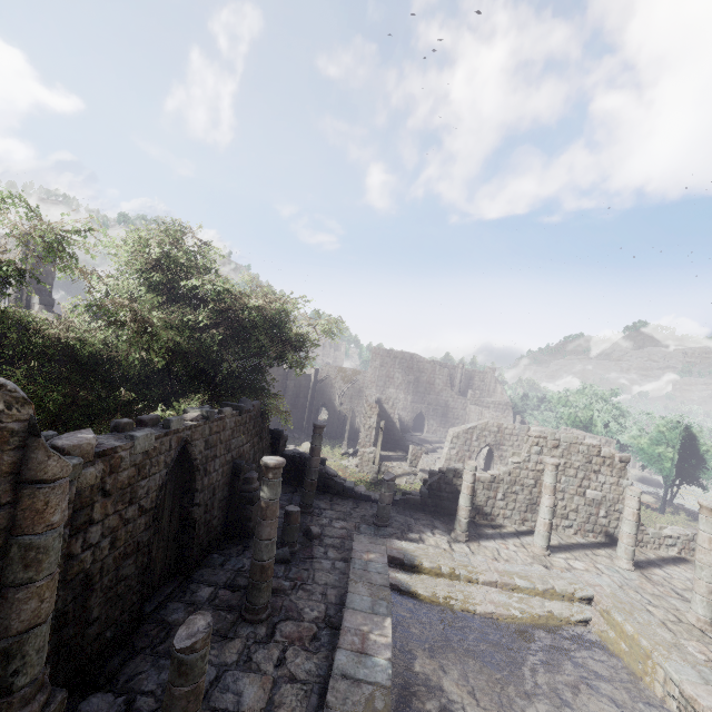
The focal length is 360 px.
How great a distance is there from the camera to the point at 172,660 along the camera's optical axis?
217 inches

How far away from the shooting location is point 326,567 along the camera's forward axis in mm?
11773

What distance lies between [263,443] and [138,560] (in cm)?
831

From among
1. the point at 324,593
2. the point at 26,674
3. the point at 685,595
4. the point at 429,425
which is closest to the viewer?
the point at 26,674

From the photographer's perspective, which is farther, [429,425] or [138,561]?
[429,425]

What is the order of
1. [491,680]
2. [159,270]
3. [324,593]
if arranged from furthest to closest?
[159,270]
[324,593]
[491,680]

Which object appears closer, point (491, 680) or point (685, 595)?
point (491, 680)

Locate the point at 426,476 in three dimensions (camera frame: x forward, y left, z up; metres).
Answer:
(29.19, -5.79, -9.90)

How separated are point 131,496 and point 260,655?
4543mm

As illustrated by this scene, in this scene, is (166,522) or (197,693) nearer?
(197,693)

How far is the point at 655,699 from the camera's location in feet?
28.6

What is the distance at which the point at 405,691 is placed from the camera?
7863 mm

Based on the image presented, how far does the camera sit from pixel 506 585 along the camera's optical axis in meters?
12.2

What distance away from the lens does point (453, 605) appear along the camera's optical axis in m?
11.3

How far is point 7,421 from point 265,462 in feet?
17.7

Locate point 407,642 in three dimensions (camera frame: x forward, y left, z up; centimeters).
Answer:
(931, -135, -749)

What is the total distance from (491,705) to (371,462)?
2191 centimetres

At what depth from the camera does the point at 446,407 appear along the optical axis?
1955 inches

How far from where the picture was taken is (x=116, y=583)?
7316 mm

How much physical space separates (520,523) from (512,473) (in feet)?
8.16

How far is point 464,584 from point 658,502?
35.2 m

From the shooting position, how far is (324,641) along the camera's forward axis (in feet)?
27.9

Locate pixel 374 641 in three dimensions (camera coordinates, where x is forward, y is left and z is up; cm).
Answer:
(834, -43, -669)
